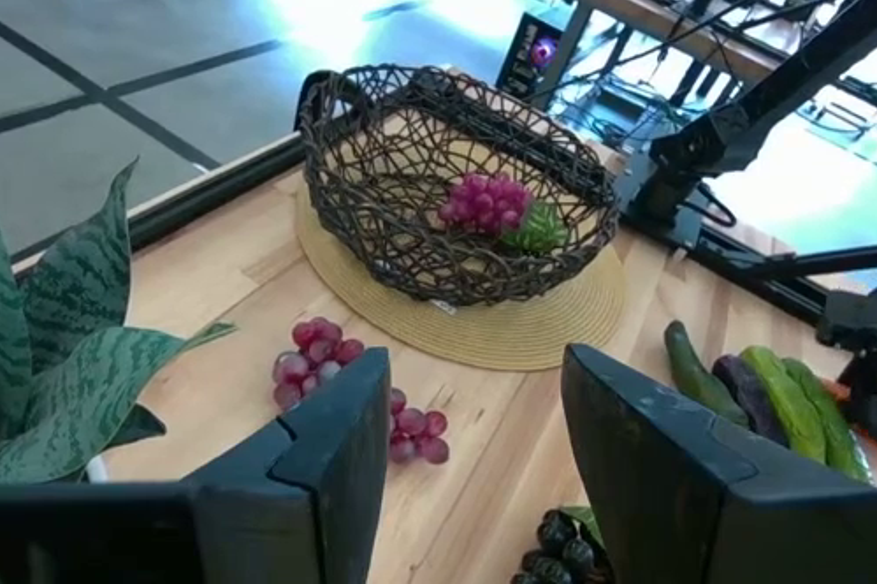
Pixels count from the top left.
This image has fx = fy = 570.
side shift to align with the green leaf at pixel (76, 284): 14.9 centimetres left
forward reach from the gripper tips to the green leaf at pixel (76, 284): 11.4 centimetres
